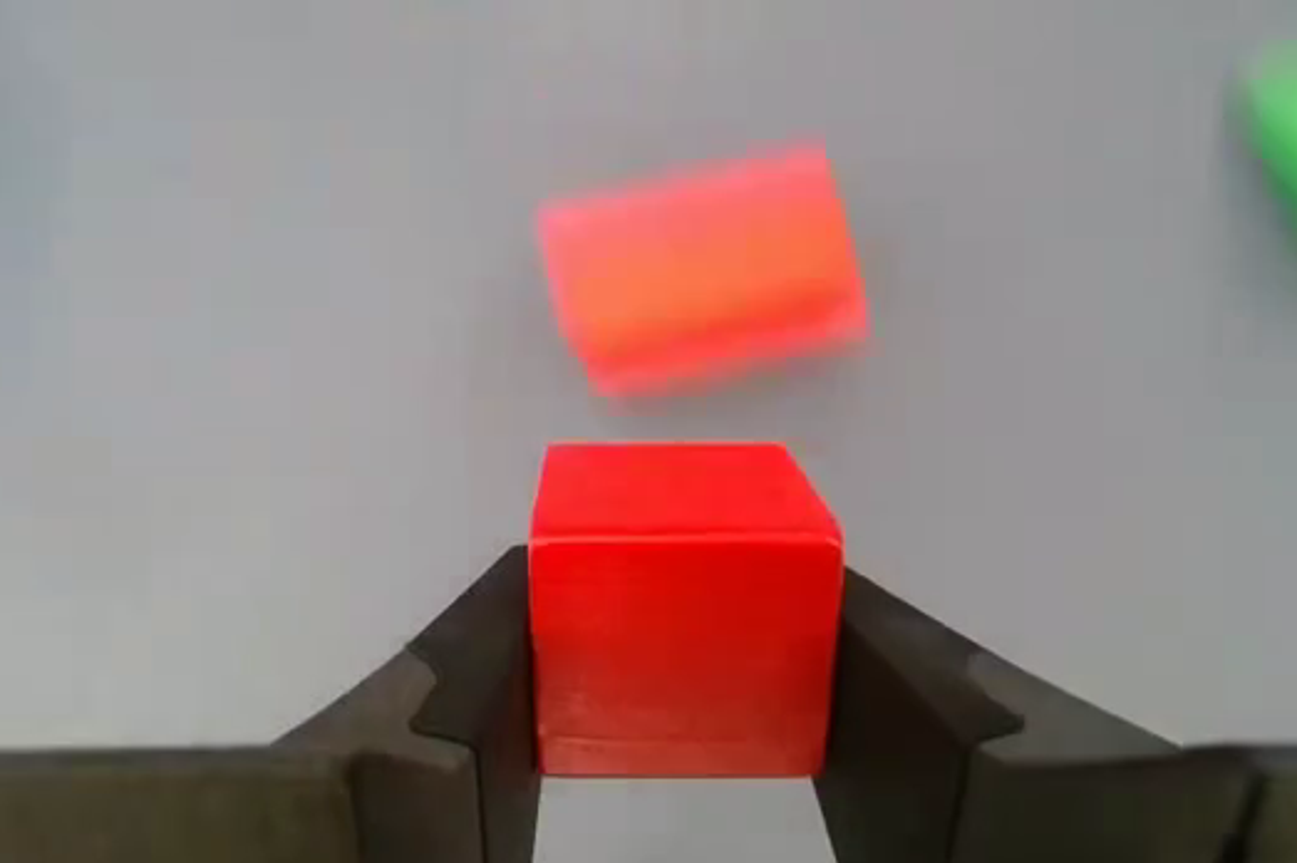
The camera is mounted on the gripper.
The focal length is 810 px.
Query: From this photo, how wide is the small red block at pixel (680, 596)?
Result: About 0.032 meters.
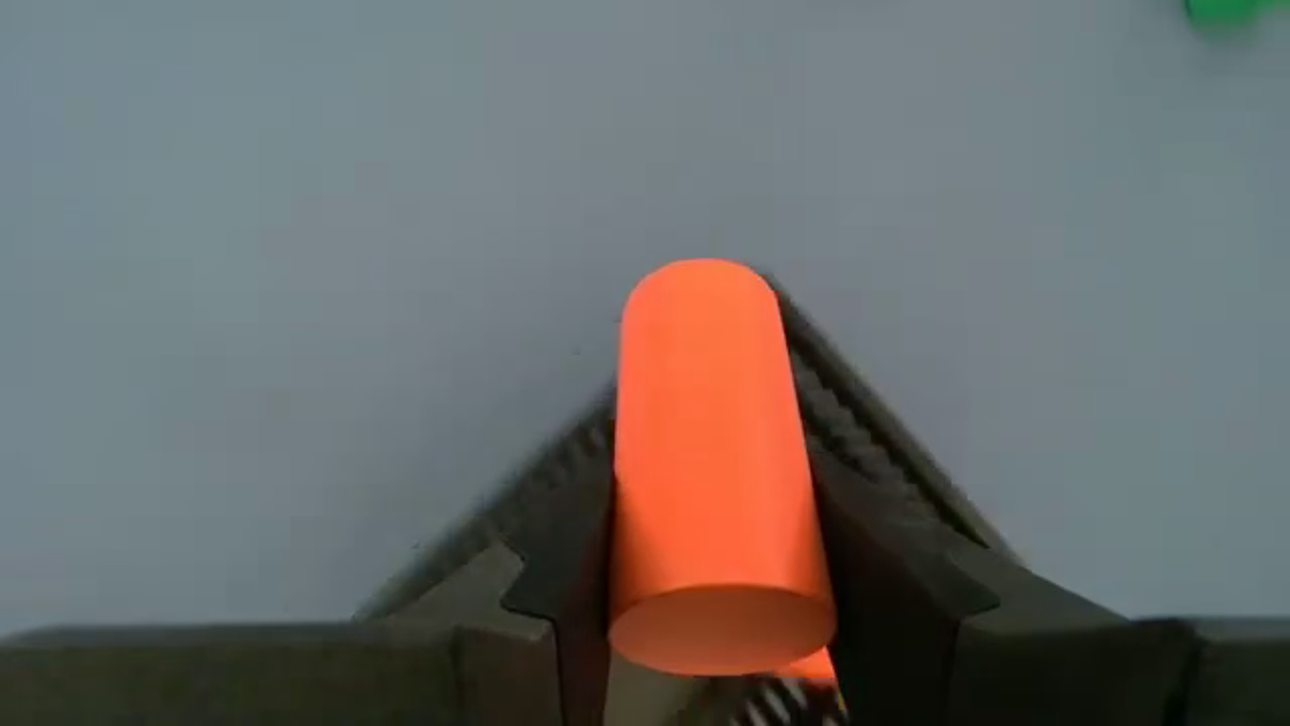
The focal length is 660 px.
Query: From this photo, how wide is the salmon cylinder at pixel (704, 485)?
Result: About 0.028 meters.
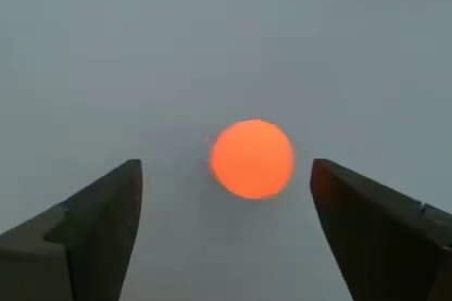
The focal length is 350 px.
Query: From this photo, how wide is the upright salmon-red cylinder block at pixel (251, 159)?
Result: About 0.031 meters.
